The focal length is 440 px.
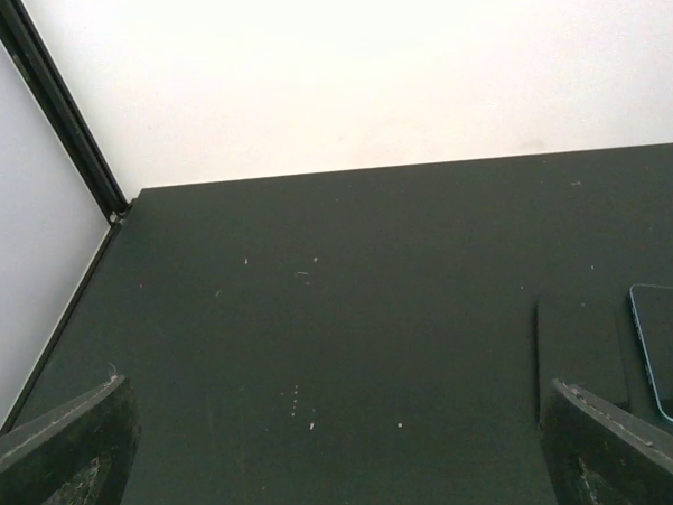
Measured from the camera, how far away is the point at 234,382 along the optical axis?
1.356 feet

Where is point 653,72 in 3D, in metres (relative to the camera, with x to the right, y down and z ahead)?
(0.408, -0.232, 0.561)

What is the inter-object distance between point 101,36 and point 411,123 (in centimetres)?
40.3

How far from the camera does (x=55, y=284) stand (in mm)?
554

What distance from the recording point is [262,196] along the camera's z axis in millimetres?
629

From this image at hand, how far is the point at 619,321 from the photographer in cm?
42.1

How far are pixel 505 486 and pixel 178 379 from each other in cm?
30.1

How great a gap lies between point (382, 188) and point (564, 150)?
27.7cm

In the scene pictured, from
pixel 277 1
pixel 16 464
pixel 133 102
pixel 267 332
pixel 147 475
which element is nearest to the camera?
pixel 16 464

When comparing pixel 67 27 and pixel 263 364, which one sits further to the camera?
pixel 67 27

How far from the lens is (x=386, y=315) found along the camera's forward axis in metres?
0.454

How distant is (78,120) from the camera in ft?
1.920

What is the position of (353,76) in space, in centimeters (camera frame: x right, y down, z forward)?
(2.1, -22.4, 56.1)

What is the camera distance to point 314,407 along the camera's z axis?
0.388 metres

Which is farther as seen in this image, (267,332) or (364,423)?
(267,332)

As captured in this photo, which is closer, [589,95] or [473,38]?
[473,38]

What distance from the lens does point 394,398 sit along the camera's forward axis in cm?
38.7

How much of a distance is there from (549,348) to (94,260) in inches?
23.16

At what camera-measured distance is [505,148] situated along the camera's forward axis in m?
0.636

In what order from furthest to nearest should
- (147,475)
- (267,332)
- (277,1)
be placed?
(277,1), (267,332), (147,475)

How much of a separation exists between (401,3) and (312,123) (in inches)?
7.23

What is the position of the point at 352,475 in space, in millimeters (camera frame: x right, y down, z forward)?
(12, 176, 343)

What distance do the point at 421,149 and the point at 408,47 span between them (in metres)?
0.147
